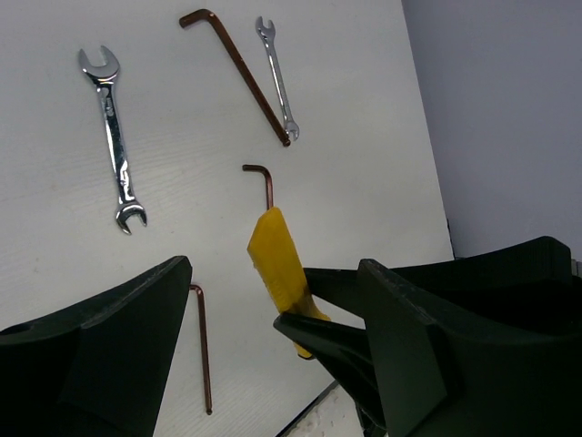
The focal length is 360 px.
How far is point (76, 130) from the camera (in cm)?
26.8
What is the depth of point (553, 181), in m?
0.56
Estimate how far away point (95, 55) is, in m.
0.28
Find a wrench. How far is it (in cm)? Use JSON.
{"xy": [104, 76], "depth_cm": 28.1}
